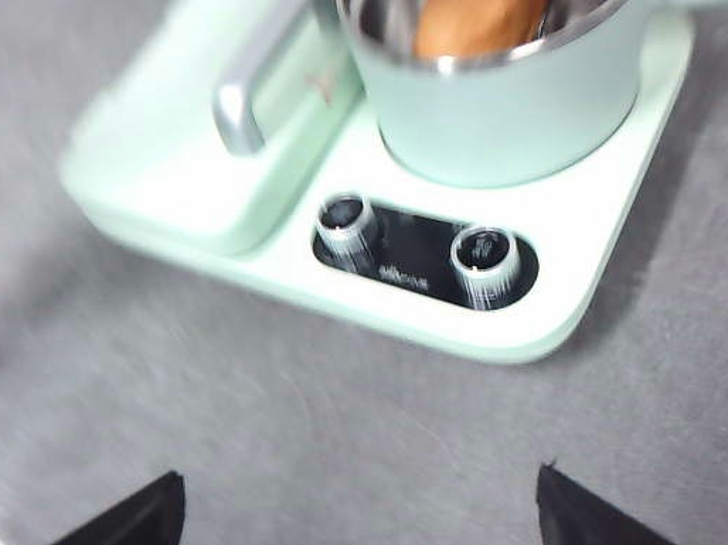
> How far ahead, along the approach direction, is the tan potato from the gripper fingers?
238mm
> How far do I shift left or right to line up with the tan potato?
right by 46mm
> Check the wrist cam and decide if the hand goes up or down to aim at the tan potato.
up
